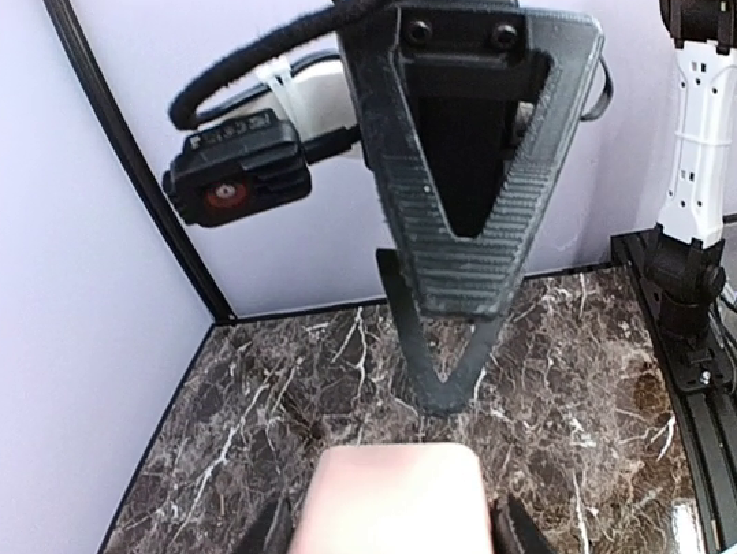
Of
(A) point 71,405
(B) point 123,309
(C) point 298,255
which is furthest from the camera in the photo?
(C) point 298,255

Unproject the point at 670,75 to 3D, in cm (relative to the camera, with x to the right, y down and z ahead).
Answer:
(40.7, -27.3, 50.2)

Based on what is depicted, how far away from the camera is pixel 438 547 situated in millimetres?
72

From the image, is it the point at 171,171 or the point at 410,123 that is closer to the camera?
the point at 410,123

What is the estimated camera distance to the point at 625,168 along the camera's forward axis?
60.1cm

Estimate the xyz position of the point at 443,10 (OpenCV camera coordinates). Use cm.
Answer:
(1.8, -6.4, 9.9)

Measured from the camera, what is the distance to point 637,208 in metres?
0.633

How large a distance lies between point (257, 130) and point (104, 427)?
624mm

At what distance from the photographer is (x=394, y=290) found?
19.5 centimetres

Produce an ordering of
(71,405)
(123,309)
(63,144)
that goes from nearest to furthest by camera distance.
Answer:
1. (71,405)
2. (63,144)
3. (123,309)

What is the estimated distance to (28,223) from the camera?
20.88 inches

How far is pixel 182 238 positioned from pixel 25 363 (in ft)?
1.261

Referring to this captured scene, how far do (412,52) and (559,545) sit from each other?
42.4cm

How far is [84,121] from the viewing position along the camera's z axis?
0.639 m

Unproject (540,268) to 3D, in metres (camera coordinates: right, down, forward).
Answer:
(0.283, -0.013, 0.737)

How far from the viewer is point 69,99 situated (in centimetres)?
60.8

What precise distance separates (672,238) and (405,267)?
433 millimetres

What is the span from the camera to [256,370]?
70.5 cm

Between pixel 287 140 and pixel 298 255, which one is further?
pixel 298 255

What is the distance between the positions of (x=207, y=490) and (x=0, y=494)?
0.277 m

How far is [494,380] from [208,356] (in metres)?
0.491

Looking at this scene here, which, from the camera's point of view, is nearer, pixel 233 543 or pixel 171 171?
pixel 171 171

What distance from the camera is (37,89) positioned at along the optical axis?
54.8 cm
